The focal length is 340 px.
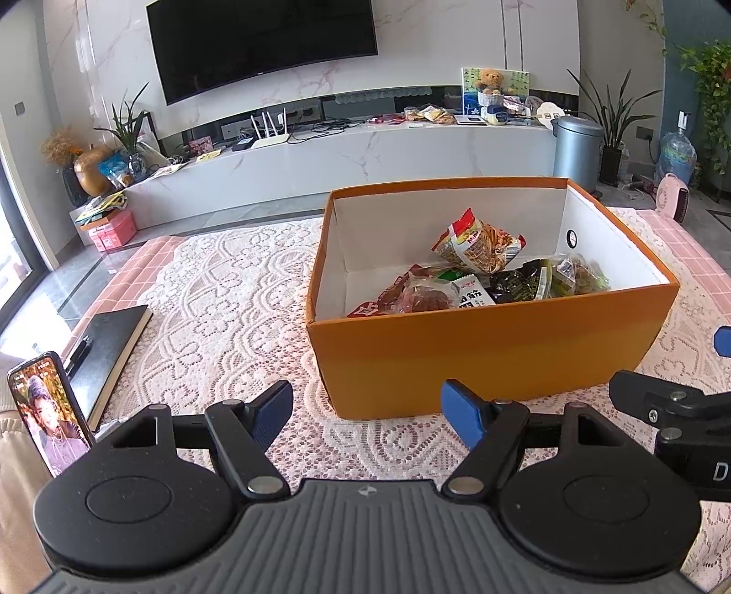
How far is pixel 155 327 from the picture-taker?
39.8 centimetres

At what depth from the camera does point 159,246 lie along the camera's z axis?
58.9 cm

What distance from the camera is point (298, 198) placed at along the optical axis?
166.8cm

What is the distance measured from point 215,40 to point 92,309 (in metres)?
1.56

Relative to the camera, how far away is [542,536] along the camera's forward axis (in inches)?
1.70

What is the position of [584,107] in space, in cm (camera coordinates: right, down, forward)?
(129.9, -119.2, 147.4)

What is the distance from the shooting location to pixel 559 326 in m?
0.20

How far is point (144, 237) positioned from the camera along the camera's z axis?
5.473 feet

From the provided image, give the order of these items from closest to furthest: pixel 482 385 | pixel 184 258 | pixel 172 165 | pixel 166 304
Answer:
pixel 482 385 < pixel 166 304 < pixel 184 258 < pixel 172 165

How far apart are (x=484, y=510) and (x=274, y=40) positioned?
6.066 ft

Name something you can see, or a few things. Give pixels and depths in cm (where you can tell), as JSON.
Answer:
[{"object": "snack packets", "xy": [480, 279], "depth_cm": 34.6}, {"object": "box", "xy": [494, 357], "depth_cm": 22.3}, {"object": "lace cloth", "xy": [219, 311]}, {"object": "phone", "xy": [48, 414]}, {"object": "black notebook", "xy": [112, 343], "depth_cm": 36.3}]

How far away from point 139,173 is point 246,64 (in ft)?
2.91

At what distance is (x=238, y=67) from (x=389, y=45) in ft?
2.54

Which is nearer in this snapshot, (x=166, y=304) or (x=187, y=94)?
(x=166, y=304)

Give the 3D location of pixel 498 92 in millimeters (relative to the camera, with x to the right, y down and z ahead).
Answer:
(675, -1098, 1414)

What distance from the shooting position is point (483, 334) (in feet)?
0.68

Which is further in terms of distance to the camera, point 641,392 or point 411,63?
point 411,63

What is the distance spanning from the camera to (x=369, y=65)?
1431 millimetres
